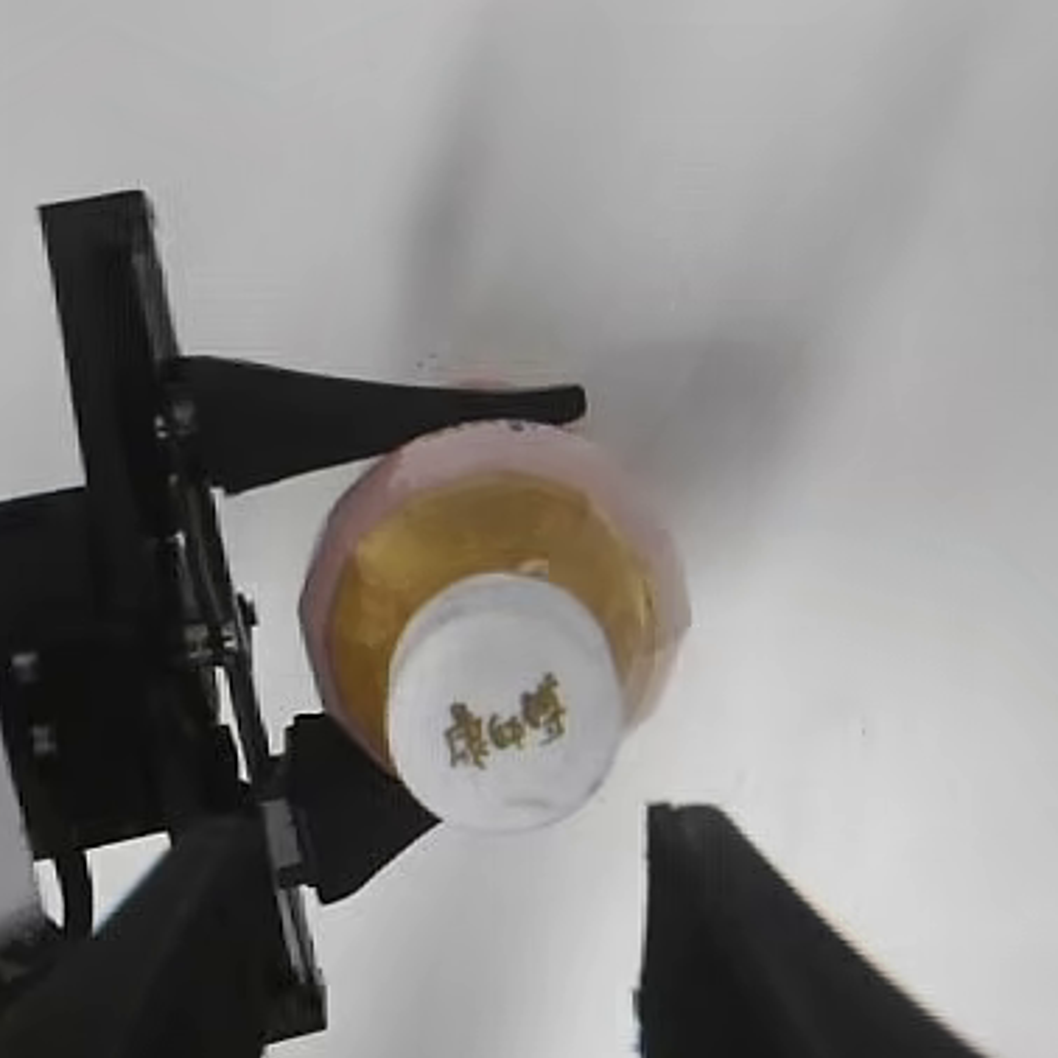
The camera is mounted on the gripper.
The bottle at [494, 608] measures 6.3 cm across.
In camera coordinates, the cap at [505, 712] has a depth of 17.6 cm.
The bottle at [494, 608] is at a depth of 17.7 cm.
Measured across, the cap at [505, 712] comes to 3.1 cm.
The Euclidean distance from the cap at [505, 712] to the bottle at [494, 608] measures 1.3 cm.
